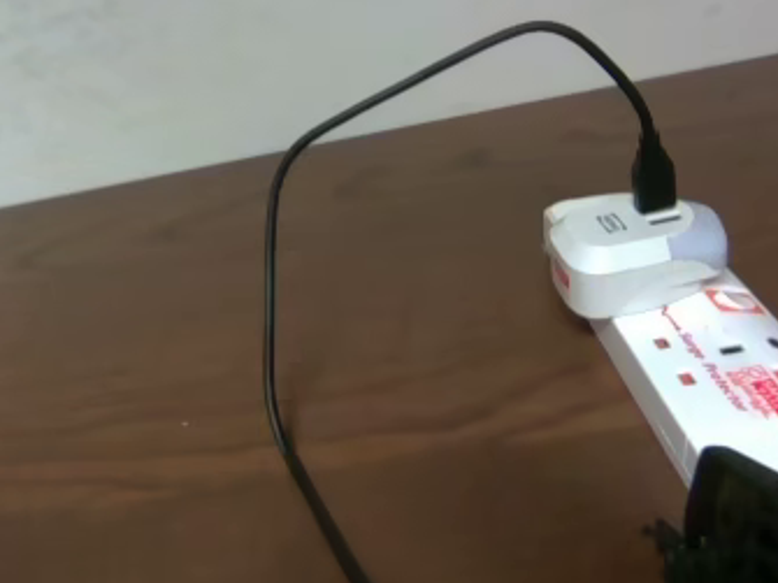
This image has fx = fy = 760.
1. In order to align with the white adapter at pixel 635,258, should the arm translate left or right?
Right
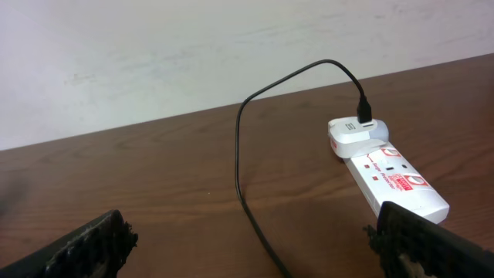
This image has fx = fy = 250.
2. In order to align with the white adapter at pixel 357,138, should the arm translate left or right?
Right
